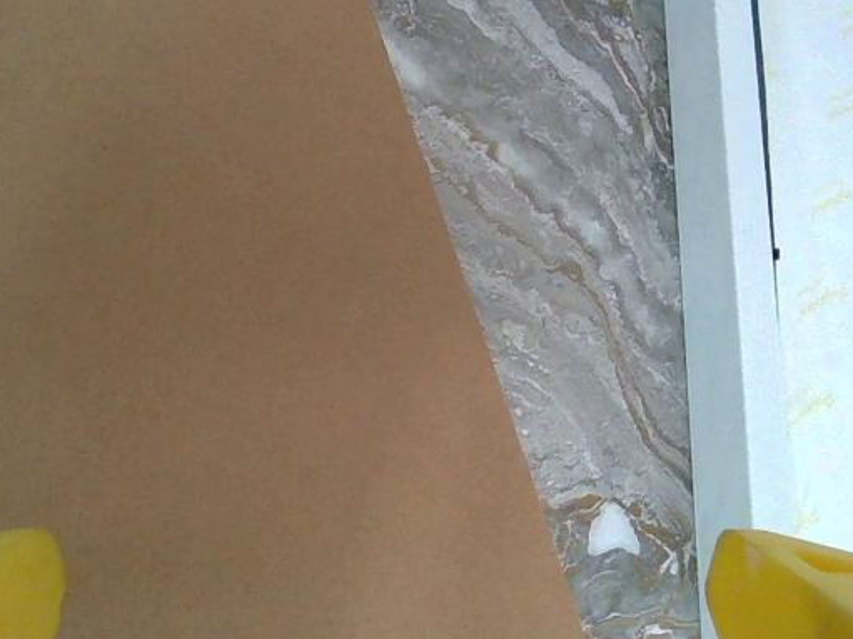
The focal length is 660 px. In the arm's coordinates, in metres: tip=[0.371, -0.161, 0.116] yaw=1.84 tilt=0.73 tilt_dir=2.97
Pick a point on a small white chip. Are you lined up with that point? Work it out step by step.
Small white chip: at (611, 531)
Spot straight below the gripper: (259, 512)
Error right in the picture ≈ 0.121 m
Error up in the picture ≈ -0.009 m
Picture right, in the arm's axes = (cos(yaw), sin(yaw)) = (cos(1.84), sin(1.84)) = (-0.266, 0.964)
Picture up, in the arm's axes = (-sin(yaw), cos(yaw)) = (-0.964, -0.266)
Move = error right × picture right + error up × picture up = 0.121 × (-0.266, 0.964) + (-0.009) × (-0.964, -0.266) = (-0.024, 0.119) m
New position = tip + move = (0.371, -0.161) + (-0.024, 0.119) = (0.347, -0.042) m
Length of the move = √((-0.024)² + 0.119²) = 0.121 m
Lined up (within 0.02 m)? 0.121 ≥ 0.02, so no
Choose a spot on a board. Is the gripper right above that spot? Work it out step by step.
Board: at (167, 254)
Spot straight below the gripper: (259, 512)
Error right in the picture ≈ -0.029 m
Error up in the picture ≈ 0.071 m
Picture right, in the arm's axes = (cos(yaw), sin(yaw)) = (cos(1.84), sin(1.84)) = (-0.266, 0.964)
Picture up, in the arm's axes = (-sin(yaw), cos(yaw)) = (-0.964, -0.266)
Move = error right × picture right + error up × picture up = -0.029 × (-0.266, 0.964) + 0.071 × (-0.964, -0.266) = (-0.061, -0.047) m
New position = tip + move = (0.371, -0.161) + (-0.061, -0.047) = (0.310, -0.208) m
Length of the move = √((-0.061)² + (-0.047)²) = 0.077 m
Lined up (within 0.02 m)? 0.077 ≥ 0.02, so no
